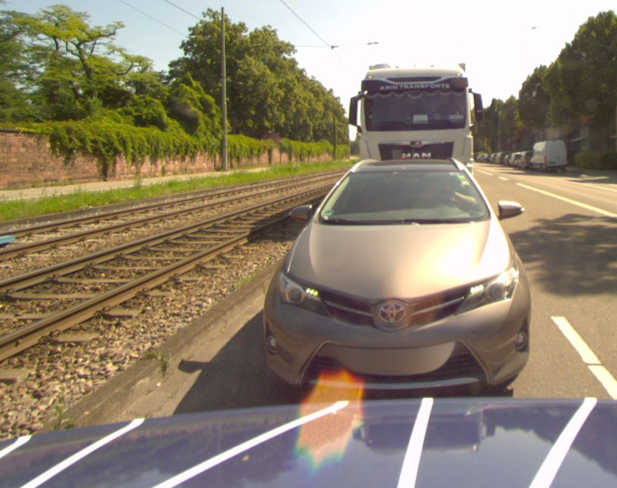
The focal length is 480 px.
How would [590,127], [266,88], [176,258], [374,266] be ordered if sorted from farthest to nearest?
[266,88] → [590,127] → [176,258] → [374,266]

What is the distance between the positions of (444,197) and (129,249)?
6.89m

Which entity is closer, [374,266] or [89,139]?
[374,266]

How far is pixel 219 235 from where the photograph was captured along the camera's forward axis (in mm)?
11156

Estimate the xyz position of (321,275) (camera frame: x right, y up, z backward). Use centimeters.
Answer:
(12, -20, -333)

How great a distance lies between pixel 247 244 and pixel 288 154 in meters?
47.8

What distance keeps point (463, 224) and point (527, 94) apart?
195ft

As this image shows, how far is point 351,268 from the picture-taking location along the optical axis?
10.8 feet

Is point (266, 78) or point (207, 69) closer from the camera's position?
point (266, 78)

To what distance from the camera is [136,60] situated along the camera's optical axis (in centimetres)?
4172

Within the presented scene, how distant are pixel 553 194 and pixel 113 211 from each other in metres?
13.7

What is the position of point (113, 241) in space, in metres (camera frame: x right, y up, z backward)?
(-3.58, 0.14, -10.71)

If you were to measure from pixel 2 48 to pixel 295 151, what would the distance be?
37.2m

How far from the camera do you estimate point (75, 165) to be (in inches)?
880

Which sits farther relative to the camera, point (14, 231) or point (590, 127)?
point (590, 127)

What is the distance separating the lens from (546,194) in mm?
15647

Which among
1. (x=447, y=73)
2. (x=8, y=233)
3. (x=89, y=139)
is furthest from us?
(x=89, y=139)

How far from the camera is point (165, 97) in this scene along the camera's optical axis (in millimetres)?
31665

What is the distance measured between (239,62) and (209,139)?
2033 centimetres

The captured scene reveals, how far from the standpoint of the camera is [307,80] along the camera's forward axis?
73.6 meters

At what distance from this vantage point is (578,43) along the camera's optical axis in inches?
1363

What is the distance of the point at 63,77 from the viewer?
43.4 metres

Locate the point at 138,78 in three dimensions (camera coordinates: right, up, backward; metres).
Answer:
(-14.79, 15.13, -46.88)
